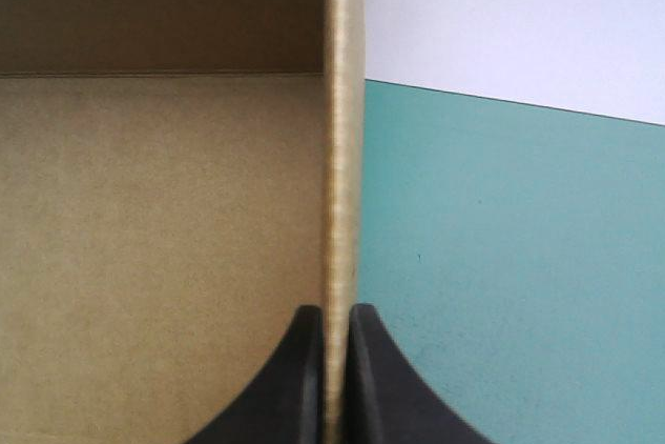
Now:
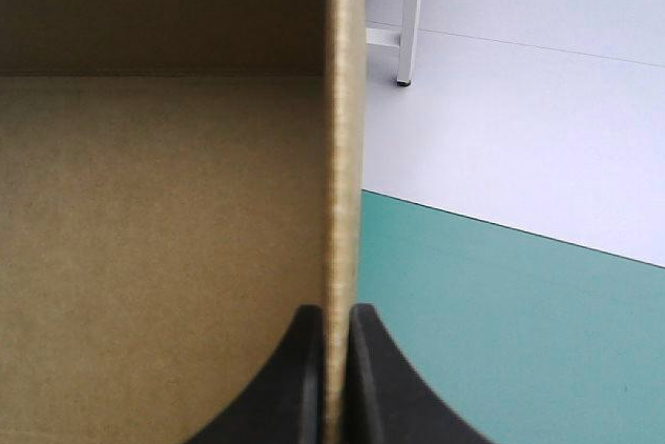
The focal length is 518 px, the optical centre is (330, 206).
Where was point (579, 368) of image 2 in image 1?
[443, 193]
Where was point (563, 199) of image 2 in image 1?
[453, 61]
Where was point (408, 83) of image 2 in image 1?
out of view
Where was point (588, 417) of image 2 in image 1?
[445, 227]
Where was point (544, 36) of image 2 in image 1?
out of view
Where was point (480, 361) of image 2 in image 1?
[365, 195]
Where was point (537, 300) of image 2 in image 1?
[417, 146]
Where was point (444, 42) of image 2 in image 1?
out of view
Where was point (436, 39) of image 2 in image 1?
out of view
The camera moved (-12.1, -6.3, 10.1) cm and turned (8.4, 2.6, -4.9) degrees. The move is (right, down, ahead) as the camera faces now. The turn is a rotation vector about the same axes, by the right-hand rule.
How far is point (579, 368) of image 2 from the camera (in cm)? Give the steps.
Same point in image 1: (443, 193)
Lens distortion: small
Corrected for the turn = (443, 193) rotated by (-8.4, -2.6, 4.9) degrees = (417, 278)
Parallax in x = 417 - 579 = -162 px
Pixels from centre = 417 - 330 = 87 px
Depth = (focal length * move right - pixels from centre * move ahead) / parallax = (518 * (-12.1) - 87 * 10.1) / (-162) = (-6267.8 - 878.7) / (-162) = -7146.5 / (-162) = 44.1 cm
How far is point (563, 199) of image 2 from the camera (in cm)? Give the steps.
Same point in image 1: (453, 61)
Lens distortion: small
Corrected for the turn = (453, 61) rotated by (-8.4, -2.6, 4.9) degrees = (434, 151)
Parallax in x = 434 - 563 = -129 px
Pixels from centre = 434 - 330 = 104 px
Depth = (focal length * move right - pixels from centre * move ahead) / parallax = (518 * (-12.1) - 104 * 10.1) / (-129) = (-6267.8 - 1050.4) / (-129) = -7318.2 / (-129) = 56.7 cm
